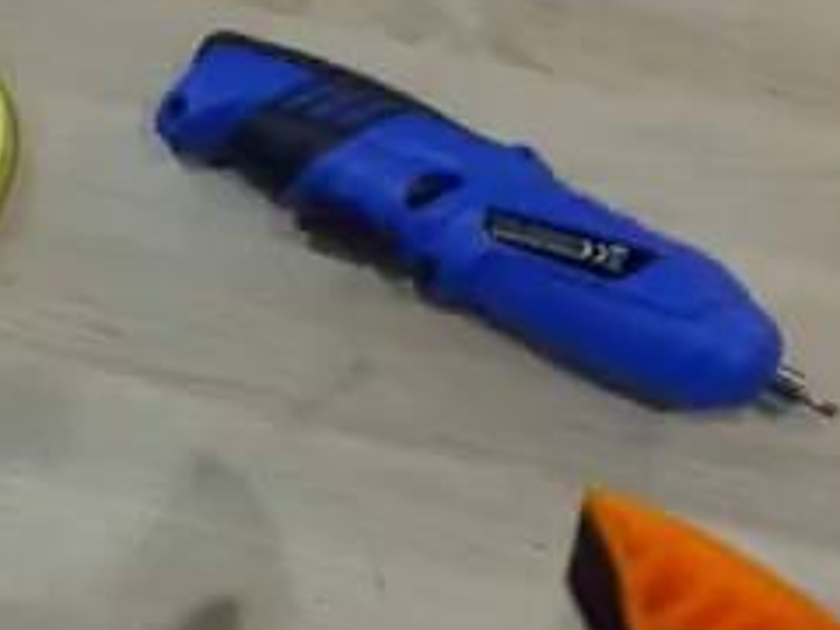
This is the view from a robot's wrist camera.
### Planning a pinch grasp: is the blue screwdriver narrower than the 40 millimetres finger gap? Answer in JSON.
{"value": false}

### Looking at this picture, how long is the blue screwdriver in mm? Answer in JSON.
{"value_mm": 222}

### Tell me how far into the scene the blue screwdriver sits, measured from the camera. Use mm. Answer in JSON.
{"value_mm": 392}

